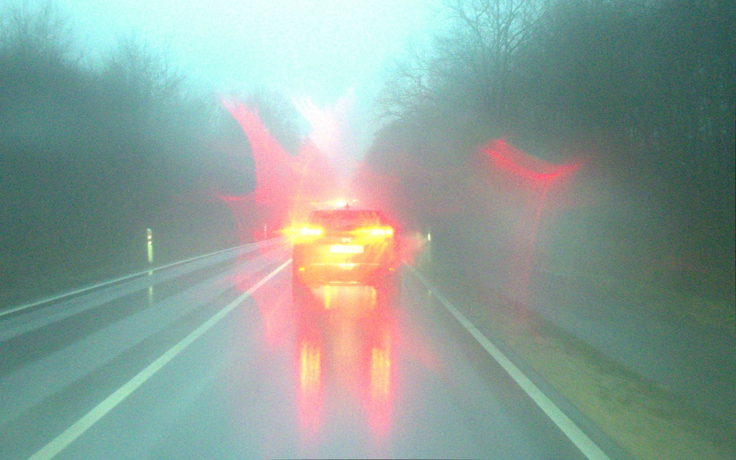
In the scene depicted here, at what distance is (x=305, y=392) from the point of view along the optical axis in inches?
772

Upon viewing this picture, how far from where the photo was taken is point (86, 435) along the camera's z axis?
28.1ft

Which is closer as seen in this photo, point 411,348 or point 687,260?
point 411,348

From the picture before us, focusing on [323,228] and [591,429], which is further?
[323,228]

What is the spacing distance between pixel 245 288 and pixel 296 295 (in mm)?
830

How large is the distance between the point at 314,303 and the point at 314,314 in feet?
0.65

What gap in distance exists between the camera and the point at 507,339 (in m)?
15.4

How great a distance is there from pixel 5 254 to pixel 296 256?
21.5 meters

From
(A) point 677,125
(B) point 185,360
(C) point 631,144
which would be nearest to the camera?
(B) point 185,360

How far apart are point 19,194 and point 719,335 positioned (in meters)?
32.3

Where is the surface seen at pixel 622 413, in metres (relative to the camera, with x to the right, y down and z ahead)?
(1.98, 1.44, 10.09)

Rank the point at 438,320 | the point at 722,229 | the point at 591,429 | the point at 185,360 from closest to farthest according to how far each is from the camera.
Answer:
the point at 591,429 < the point at 185,360 < the point at 438,320 < the point at 722,229

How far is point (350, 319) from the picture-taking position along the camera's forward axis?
1994cm

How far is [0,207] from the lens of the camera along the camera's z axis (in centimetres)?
4569

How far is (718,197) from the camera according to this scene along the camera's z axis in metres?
31.9

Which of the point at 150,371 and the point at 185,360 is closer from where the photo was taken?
the point at 150,371

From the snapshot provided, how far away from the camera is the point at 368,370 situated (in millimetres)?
19866

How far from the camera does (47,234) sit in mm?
47047

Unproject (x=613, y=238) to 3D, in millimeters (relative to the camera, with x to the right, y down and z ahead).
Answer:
(8403, 442, 44502)

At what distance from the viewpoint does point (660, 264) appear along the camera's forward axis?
37.5 metres

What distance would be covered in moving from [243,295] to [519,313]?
13.7 ft

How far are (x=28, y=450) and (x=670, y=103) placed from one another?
31.1 metres

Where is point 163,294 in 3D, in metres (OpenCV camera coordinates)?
(-5.88, 1.99, 38.35)
